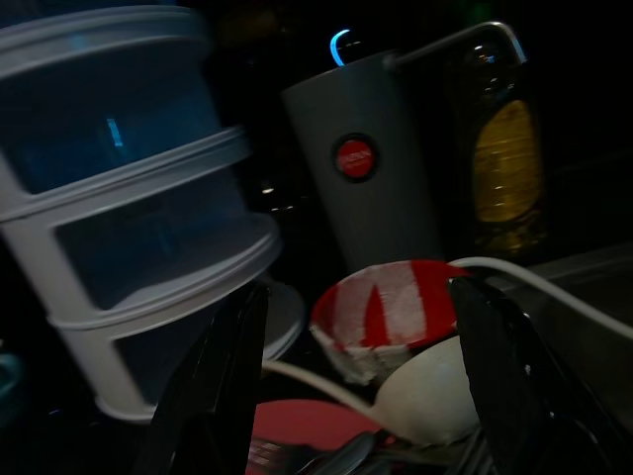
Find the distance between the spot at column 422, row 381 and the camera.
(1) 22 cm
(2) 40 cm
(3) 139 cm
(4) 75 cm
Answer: (1)
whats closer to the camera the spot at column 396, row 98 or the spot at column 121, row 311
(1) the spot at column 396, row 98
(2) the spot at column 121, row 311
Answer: (2)
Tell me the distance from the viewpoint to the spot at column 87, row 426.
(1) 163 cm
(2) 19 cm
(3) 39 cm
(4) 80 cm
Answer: (3)
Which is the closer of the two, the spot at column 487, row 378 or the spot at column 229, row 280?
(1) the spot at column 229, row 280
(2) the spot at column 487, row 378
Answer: (2)
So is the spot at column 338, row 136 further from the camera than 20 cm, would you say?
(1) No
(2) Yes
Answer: (2)
